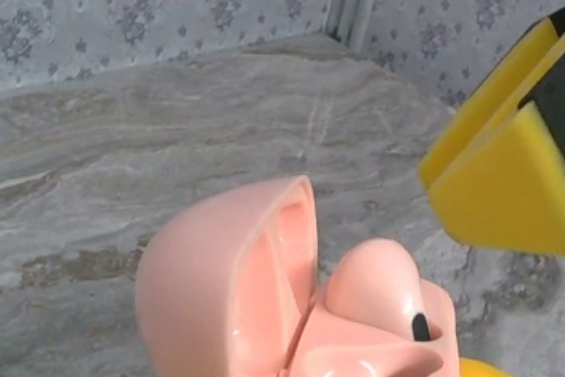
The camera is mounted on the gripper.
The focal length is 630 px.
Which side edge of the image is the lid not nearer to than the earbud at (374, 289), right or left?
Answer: right
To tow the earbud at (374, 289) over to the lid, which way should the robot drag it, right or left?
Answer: left
